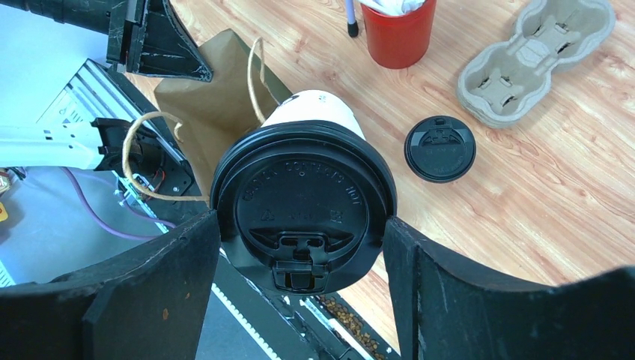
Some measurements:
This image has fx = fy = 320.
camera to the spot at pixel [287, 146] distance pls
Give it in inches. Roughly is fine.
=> 5 in
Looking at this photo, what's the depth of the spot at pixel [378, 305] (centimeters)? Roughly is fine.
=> 52 cm
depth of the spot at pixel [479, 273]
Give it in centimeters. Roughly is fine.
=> 8 cm
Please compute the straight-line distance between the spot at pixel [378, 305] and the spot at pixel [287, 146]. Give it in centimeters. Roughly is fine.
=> 46 cm
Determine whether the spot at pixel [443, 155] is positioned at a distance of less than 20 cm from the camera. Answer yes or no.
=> no
